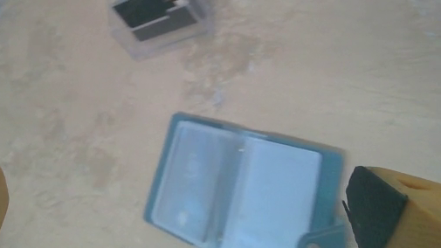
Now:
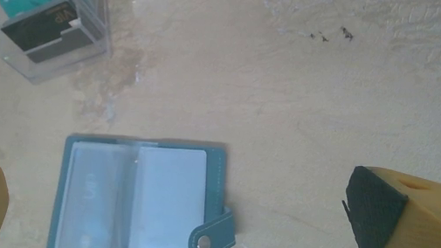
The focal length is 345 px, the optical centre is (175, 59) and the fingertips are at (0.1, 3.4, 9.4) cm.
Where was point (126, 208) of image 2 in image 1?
[226, 194]
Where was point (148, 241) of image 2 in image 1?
[247, 232]
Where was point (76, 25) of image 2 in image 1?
[182, 4]
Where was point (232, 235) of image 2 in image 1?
out of view
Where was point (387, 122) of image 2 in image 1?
out of view
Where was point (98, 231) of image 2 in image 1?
[196, 211]
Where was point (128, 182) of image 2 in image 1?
[231, 170]
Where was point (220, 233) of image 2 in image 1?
[330, 245]
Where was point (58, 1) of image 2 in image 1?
out of view
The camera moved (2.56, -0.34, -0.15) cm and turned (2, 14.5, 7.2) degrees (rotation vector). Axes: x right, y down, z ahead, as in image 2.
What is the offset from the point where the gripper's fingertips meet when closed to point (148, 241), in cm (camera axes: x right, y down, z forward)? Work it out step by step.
Match in image 1: (247, 232)
Lens distortion: small
Without the rotation = (247, 232) rotated by (-2, -14.5, -7.2) degrees = (181, 237)
Parallax in x = 181 − 148 = 33 px
Pixels from centre = 181 − 175 = 6 px
Depth = (focal length × move right − pixels from centre × move ahead) / parallax = (345 × 2.56 − 6 × (-0.15)) / 33 = (883.2 − (-0.9)) / 33 = 884.1 / 33 = 26.8 cm
Right of the camera ≈ -2.1 cm
Down from the camera ≈ 14.3 cm
From the fingertips = (right, down, depth) − fingertips = (-2.1, 14.3, 26.8) − (0.1, 3.4, 9.4) = (-2.2, 10.9, 17.4) cm
Between the fingers? no
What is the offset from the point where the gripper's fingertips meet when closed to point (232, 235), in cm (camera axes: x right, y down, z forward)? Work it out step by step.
Match in image 1: out of view, so can't triangulate
Depth ≈ 23.8 cm
Right of the camera ≈ 4.0 cm
Down from the camera ≈ 12.3 cm
From the fingertips = (right, down, depth) − fingertips = (4.0, 12.3, 23.8) − (0.1, 3.4, 9.4) = (3.9, 8.9, 14.4) cm
Between the fingers? no
